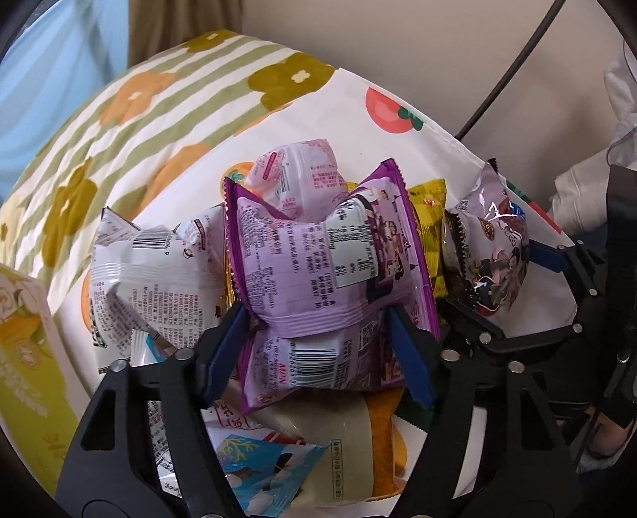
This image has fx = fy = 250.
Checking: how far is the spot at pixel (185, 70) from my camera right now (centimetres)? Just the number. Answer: 62.9
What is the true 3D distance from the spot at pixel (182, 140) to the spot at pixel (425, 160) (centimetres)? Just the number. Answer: 55.2
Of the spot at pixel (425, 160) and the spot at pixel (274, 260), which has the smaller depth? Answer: spot at pixel (274, 260)
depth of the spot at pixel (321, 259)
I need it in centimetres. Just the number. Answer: 9.7
